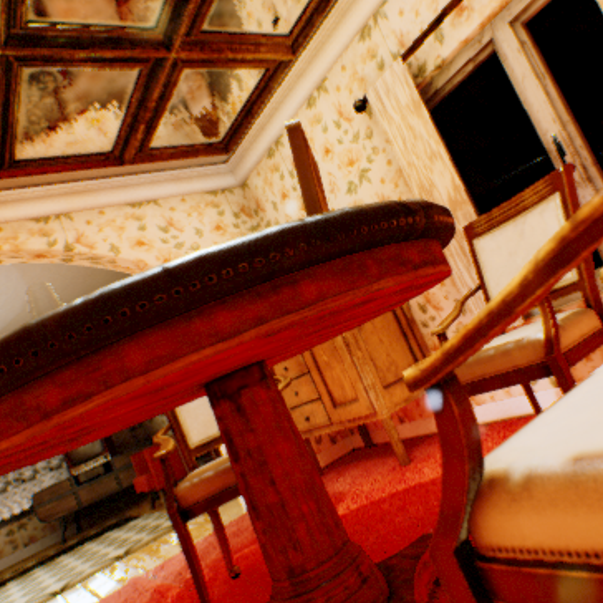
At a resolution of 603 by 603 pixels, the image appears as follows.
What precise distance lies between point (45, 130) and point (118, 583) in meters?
3.47

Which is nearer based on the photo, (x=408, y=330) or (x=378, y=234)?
(x=378, y=234)

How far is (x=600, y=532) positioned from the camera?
549 millimetres

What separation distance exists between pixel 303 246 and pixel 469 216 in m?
2.55

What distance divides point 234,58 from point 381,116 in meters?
1.13

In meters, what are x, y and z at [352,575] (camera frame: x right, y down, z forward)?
(0.15, 0.78, 1.53)

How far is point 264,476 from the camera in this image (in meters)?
1.58

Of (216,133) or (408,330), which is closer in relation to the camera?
(408,330)

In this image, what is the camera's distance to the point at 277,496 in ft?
5.13

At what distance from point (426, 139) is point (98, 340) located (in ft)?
9.58

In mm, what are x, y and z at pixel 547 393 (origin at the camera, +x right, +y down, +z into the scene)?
(1600, 593, 3302)

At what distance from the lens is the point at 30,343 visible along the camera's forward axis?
3.11 ft

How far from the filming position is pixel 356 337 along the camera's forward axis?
3807 millimetres

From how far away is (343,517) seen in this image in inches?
126

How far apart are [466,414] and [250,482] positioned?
106cm

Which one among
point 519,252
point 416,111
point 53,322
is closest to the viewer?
point 53,322

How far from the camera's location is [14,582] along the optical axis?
714 cm

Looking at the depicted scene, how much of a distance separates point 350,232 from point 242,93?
3.71 m

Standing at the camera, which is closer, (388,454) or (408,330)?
(408,330)

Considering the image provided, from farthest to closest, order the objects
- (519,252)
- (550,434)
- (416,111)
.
(416,111), (519,252), (550,434)

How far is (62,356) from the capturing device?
0.96 metres

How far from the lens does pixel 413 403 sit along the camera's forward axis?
4392 mm

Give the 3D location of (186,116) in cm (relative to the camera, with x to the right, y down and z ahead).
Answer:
(-91, -151, 439)
